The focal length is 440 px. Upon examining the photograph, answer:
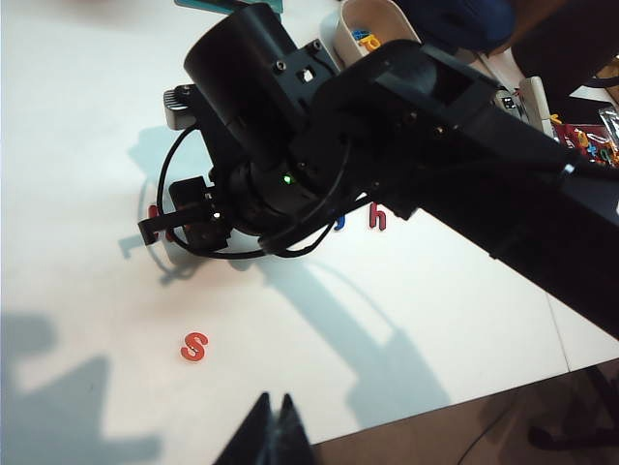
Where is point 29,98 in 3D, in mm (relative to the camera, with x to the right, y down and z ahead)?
(-256, -120, 391)

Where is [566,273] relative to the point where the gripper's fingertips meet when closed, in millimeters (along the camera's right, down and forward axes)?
(108, -22, 81)

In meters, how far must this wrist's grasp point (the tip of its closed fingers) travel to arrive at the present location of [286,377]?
0.336

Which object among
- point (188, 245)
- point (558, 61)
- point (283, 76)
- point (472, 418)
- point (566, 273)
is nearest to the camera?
point (566, 273)

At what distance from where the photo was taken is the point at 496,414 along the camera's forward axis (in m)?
1.427

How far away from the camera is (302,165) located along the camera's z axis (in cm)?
22.7

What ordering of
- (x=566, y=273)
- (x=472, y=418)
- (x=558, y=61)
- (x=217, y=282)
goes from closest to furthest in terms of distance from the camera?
(x=566, y=273), (x=217, y=282), (x=558, y=61), (x=472, y=418)

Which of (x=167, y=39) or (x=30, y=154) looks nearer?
(x=30, y=154)

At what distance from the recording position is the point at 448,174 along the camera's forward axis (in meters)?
0.182

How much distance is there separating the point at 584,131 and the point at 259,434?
2.884 ft

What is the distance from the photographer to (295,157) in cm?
22.8

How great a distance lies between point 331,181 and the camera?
0.712 ft

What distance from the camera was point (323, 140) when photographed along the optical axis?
8.04 inches

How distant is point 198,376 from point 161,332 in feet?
0.164

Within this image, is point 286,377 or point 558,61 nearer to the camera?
point 286,377

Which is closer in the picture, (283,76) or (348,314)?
(283,76)

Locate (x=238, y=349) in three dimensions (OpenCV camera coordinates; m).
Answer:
(-0.073, 0.106, 0.404)

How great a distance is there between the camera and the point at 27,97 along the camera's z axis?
1.280 feet

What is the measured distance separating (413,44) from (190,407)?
0.325 meters

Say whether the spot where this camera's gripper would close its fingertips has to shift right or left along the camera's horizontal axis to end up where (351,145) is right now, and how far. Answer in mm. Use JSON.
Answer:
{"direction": "right", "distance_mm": 24}

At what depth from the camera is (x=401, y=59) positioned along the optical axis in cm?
19.6

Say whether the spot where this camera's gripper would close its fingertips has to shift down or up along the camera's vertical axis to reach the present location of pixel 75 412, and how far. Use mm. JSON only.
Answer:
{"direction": "down", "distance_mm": 98}

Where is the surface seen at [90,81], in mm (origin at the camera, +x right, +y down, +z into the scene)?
(-216, -144, 420)

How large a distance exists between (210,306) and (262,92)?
235 mm

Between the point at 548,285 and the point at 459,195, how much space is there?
2.05 inches

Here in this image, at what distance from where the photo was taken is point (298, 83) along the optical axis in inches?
8.93

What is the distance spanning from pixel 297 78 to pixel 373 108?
0.062 m
